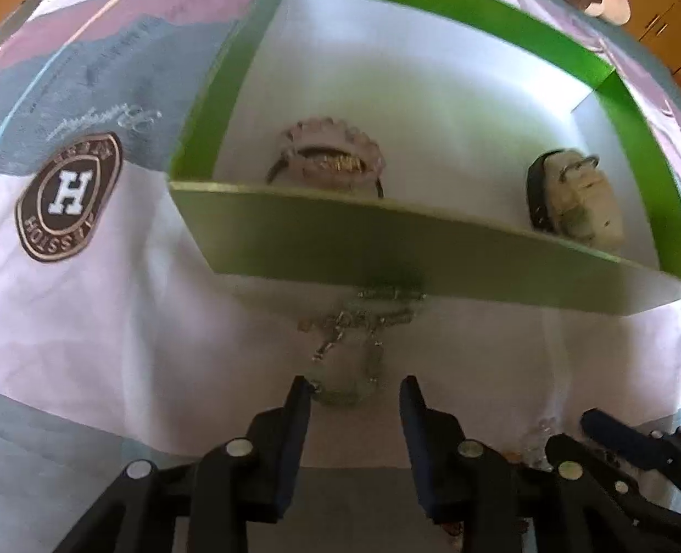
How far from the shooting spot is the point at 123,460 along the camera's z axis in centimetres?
10.6

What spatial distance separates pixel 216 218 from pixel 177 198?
0.046 ft

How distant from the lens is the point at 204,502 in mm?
53

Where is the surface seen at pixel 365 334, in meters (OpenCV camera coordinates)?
(0.011, 0.025, 0.142)

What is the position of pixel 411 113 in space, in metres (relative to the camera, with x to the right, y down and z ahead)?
(0.043, -0.102, 0.189)

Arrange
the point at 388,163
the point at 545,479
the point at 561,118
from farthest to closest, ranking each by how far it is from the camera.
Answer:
the point at 561,118 > the point at 388,163 > the point at 545,479

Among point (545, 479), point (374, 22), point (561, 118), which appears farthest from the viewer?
point (561, 118)

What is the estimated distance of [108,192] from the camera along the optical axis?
0.460 ft

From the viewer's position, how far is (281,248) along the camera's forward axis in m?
0.111

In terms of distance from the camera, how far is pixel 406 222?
0.088 metres

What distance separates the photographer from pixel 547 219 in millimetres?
164

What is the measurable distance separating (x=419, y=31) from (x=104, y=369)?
282mm

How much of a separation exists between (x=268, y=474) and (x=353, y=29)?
26.4 centimetres

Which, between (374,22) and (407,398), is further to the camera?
(374,22)

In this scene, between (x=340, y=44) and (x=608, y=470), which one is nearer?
(x=608, y=470)

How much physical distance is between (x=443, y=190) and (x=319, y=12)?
15.8 cm

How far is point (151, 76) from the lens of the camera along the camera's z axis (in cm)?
16.9

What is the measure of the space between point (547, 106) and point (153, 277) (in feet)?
1.044

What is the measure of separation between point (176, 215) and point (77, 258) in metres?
0.057

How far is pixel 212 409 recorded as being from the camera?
121 millimetres

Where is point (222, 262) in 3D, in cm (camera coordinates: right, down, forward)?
(-4.5, -0.6, 12.5)

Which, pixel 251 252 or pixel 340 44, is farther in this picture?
pixel 340 44

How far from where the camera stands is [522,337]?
155 millimetres
